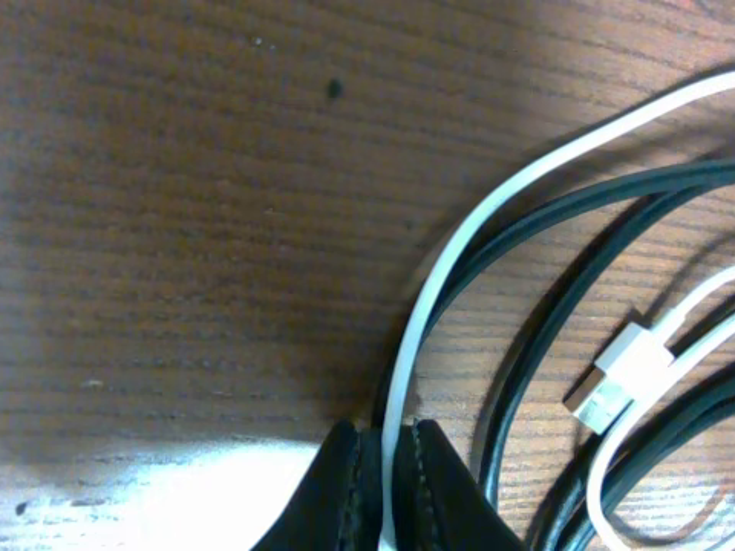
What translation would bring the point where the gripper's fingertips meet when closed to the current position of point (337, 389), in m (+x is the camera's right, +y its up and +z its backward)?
(-0.009, 0.011, -0.003)

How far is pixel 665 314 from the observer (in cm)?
11.7

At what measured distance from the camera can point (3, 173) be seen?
7.4 cm

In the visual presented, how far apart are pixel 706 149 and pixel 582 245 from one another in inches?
1.49

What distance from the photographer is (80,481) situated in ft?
0.29

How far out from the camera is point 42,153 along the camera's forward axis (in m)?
0.07

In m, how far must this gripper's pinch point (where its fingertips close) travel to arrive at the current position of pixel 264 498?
0.03

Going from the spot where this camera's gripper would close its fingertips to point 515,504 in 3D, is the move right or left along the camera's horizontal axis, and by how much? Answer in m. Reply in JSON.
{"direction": "right", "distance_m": 0.033}

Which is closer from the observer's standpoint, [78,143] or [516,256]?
[78,143]

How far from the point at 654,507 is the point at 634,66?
0.12 m

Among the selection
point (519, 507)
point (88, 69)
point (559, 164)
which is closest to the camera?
point (88, 69)

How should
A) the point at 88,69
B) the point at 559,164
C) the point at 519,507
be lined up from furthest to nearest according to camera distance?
1. the point at 519,507
2. the point at 559,164
3. the point at 88,69

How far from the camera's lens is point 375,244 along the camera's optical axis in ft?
0.30

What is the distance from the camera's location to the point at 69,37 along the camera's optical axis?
2.82 inches

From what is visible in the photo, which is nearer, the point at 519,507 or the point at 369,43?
the point at 369,43

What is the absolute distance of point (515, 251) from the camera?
0.10 metres

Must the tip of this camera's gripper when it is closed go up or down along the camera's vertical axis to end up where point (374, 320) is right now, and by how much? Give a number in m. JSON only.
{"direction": "up", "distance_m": 0.025}

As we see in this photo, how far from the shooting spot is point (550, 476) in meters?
0.12

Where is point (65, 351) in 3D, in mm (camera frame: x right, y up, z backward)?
(-49, -12, -82)

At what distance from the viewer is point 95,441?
3.44 inches

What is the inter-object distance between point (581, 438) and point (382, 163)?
0.08 meters

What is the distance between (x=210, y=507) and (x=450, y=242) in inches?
2.72

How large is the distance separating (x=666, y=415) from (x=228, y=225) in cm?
11.5

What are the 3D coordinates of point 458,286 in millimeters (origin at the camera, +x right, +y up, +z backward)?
(18, -2, -97)

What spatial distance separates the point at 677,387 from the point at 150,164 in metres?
0.13

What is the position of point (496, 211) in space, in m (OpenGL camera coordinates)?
(0.026, 0.013, -0.098)

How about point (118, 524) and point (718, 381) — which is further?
point (718, 381)
